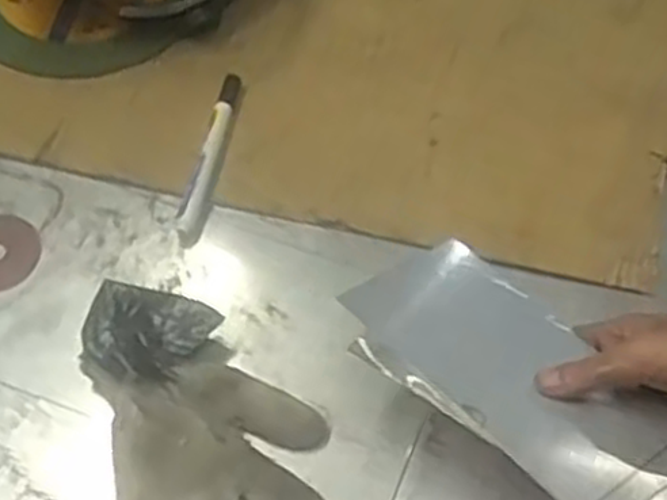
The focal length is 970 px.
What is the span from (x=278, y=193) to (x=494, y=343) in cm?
23.4

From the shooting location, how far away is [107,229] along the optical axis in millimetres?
731

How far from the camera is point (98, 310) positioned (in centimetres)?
64.1

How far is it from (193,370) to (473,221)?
0.234 meters

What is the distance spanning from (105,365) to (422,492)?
0.221m

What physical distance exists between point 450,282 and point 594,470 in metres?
0.158

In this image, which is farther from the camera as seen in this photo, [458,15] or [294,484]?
[458,15]

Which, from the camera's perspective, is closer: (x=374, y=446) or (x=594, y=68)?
(x=374, y=446)

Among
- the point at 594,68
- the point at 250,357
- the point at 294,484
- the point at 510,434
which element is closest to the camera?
the point at 510,434

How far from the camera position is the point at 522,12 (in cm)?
81.5

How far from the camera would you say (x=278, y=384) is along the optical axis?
668 millimetres

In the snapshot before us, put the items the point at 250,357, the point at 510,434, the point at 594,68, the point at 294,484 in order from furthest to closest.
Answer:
the point at 594,68 > the point at 250,357 > the point at 294,484 > the point at 510,434

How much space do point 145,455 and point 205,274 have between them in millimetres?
147

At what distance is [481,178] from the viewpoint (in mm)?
739

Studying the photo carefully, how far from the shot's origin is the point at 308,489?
0.613 metres

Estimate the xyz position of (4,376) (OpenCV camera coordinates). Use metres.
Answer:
(-0.222, 0.086, 0.670)

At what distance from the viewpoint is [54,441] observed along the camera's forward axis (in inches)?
25.42

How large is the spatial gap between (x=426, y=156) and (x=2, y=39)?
0.359 meters

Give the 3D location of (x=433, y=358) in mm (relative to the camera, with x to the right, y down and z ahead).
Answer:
(58, 64, 565)

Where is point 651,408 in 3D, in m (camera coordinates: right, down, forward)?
(0.184, 0.091, 0.546)

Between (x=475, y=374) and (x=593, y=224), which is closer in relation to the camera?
(x=475, y=374)

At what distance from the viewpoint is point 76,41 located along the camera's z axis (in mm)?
817

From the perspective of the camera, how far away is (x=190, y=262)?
71.4cm
